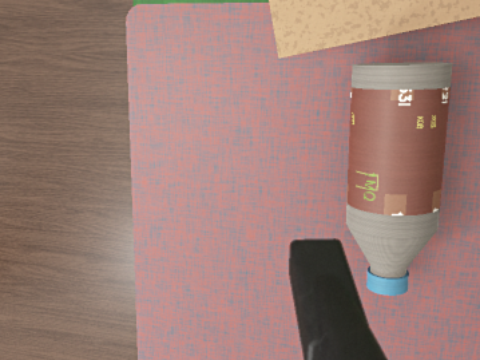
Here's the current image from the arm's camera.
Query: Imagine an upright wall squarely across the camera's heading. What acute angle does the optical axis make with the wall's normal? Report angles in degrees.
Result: ~72 deg
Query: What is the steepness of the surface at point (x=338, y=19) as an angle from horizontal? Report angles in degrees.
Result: ~9 deg
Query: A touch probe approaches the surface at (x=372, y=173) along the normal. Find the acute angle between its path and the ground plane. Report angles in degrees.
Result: ~60 deg
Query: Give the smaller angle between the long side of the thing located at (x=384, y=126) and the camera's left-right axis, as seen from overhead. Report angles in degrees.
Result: ~89 deg
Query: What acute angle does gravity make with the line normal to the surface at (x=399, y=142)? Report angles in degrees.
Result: ~0 deg
